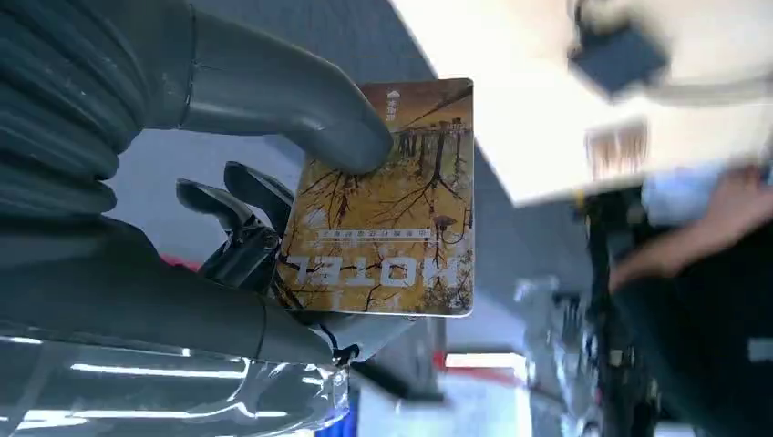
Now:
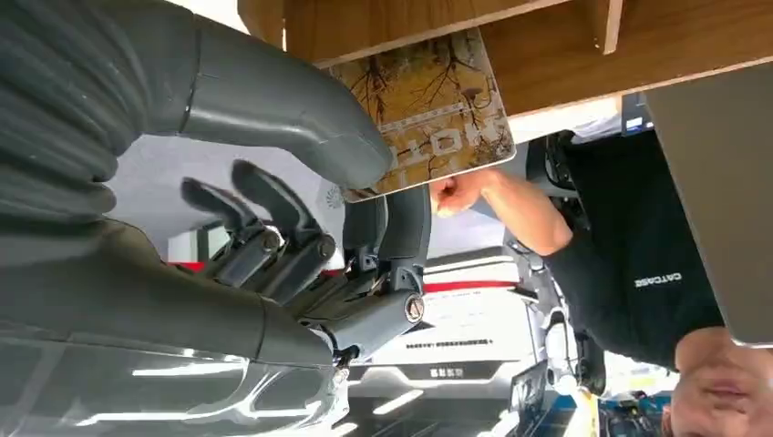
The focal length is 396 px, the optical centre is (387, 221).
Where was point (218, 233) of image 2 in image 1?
hidden
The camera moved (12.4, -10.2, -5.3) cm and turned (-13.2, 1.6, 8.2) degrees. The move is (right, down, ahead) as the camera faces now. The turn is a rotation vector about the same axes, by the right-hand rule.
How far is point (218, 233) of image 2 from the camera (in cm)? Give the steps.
Same point in image 1: hidden, so can't triangulate
Depth by eye ≈ 330.5 cm
